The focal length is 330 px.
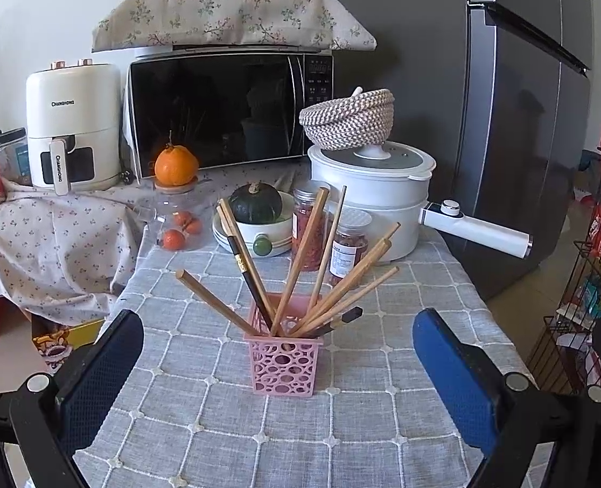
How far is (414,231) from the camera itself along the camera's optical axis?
582mm

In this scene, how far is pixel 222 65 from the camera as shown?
0.587m

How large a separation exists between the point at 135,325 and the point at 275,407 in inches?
11.65

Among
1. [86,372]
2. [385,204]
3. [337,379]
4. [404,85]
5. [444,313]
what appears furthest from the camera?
[404,85]

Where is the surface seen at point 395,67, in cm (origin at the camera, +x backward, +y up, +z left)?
(-74.7, 45.0, -25.2)

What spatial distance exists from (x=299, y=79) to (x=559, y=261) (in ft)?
4.413

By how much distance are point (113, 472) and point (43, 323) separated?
617 mm

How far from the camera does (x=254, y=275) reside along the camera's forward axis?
35.6 centimetres

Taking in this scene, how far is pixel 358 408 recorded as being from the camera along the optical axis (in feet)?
1.130

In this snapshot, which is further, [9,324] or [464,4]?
[9,324]

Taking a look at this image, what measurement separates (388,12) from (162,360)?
913mm

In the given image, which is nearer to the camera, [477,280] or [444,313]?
[444,313]

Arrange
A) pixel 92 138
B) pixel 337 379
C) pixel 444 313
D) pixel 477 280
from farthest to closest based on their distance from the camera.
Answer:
pixel 477 280, pixel 92 138, pixel 444 313, pixel 337 379

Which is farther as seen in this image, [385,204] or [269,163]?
[269,163]

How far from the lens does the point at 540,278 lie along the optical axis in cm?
105.7

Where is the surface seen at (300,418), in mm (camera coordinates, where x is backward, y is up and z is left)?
(-334, -195, -2)

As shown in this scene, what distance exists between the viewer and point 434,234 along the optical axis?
685 mm

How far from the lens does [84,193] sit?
2.006 ft

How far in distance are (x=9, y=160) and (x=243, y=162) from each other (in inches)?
23.78

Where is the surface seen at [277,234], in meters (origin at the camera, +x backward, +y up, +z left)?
(-0.570, 0.016, 0.040)

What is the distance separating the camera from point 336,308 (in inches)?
11.73

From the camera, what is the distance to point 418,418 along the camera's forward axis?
1.072 feet

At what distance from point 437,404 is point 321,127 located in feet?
1.526
